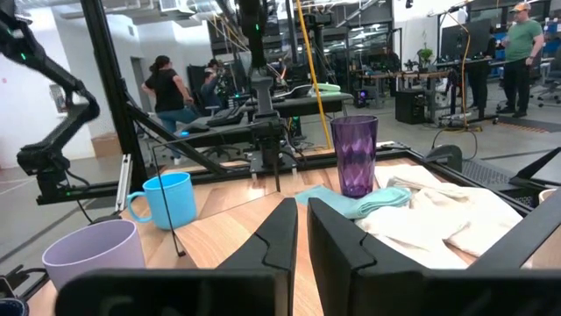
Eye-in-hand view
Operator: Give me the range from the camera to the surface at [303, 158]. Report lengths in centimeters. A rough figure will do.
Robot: about 83 cm
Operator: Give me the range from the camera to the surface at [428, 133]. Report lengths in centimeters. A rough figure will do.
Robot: about 420 cm
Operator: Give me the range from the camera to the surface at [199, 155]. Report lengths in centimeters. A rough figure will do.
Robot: about 76 cm
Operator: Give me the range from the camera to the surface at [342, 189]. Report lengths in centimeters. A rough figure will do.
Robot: about 58 cm
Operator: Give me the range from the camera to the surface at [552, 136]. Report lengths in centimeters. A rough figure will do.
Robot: about 337 cm
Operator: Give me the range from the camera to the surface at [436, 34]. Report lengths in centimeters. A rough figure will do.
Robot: about 515 cm
